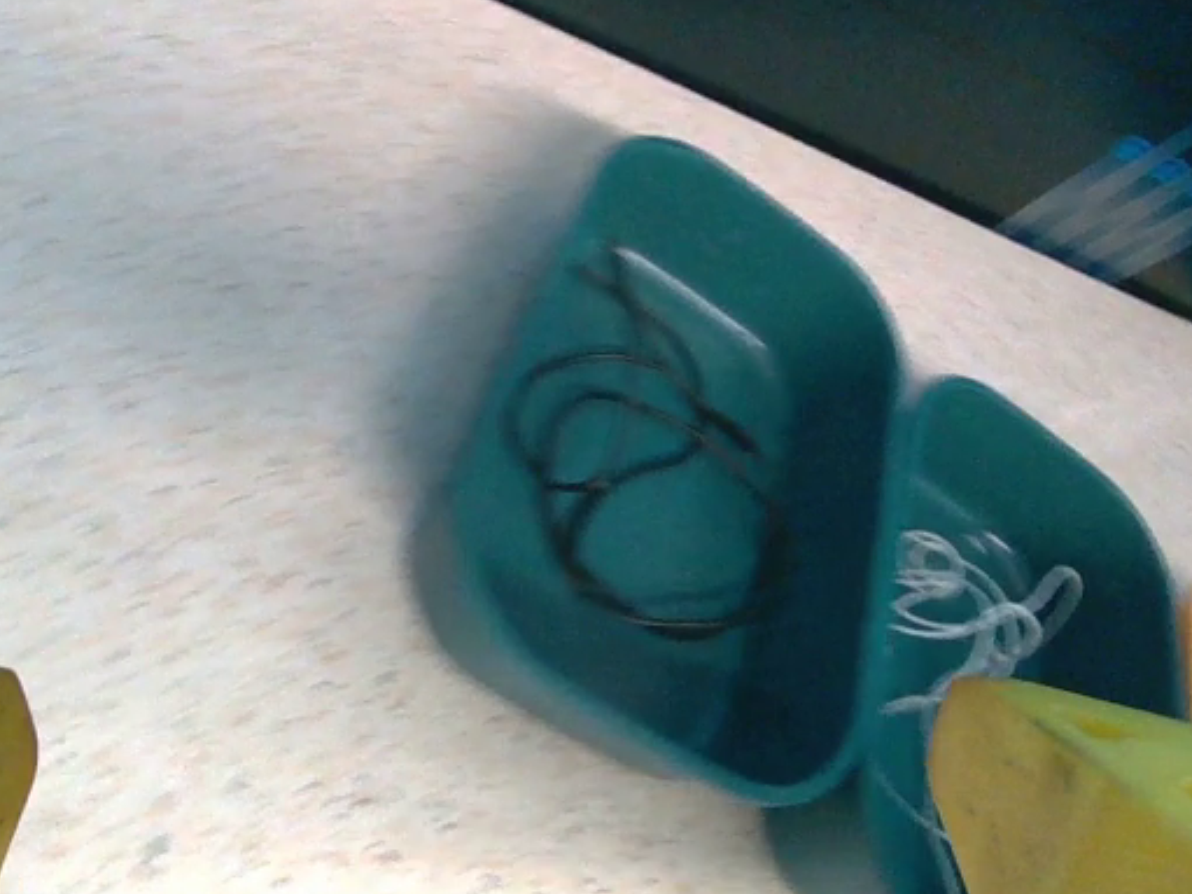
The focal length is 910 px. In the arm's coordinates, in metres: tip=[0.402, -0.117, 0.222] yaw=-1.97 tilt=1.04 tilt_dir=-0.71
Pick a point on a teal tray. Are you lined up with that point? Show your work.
Teal tray: pixel (763, 708)
Going straight down, the gripper lands at: (142, 814)
Error right in the image ~ 0.212 m
Error up in the image ~ 0.043 m
Image right, in the arm's axes = (cos(yaw), sin(yaw)) = (cos(-1.97), sin(-1.97)) = (-0.389, -0.921)
Image up, in the arm's axes = (-sin(yaw), cos(yaw)) = (0.921, -0.389)
Move = error right * image right + error up * image up = 0.212 * (-0.389, -0.921) + 0.043 * (0.921, -0.389) = (-0.043, -0.212) m
Goal = tip + move = (0.402, -0.117) + (-0.043, -0.212) = (0.359, -0.329) m
Length of the move = sqrt((-0.043)**2 + (-0.212)**2) = 0.216 m
Lined up (within 0.02 m)? 0.216 >= 0.02, so no
